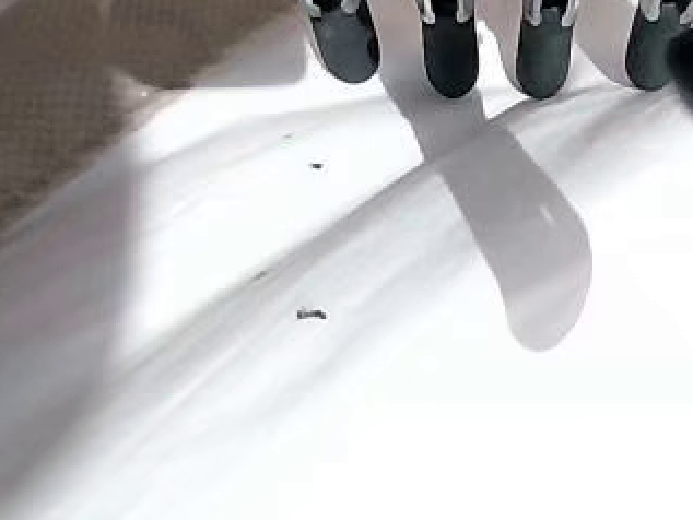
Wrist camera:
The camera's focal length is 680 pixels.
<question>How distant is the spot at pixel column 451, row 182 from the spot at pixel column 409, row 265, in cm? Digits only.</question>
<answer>2.7</answer>
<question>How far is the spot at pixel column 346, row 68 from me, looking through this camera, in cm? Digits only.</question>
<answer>17.7</answer>
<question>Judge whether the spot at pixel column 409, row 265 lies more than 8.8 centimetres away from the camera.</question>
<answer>yes</answer>
